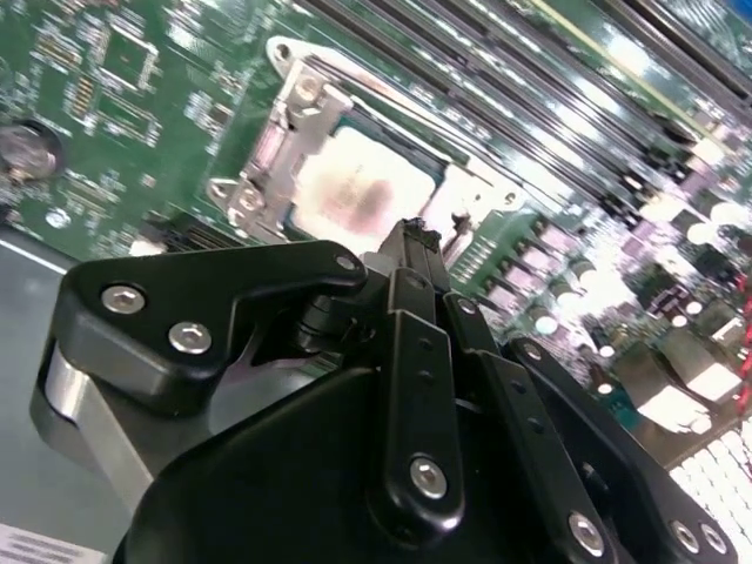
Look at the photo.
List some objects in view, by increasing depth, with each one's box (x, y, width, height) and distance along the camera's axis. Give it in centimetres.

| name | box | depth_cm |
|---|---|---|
| black RAM slot | [624, 0, 128, 101] | 14.5 |
| black RAM slot | [298, 0, 308, 200] | 14.5 |
| black RAM slot | [422, 0, 224, 154] | 14.8 |
| black RAM slot | [591, 0, 161, 126] | 14.9 |
| black RAM slot | [365, 0, 259, 176] | 14.9 |
| green motherboard | [0, 0, 752, 415] | 16.2 |
| red wire | [737, 275, 15, 150] | 17.7 |

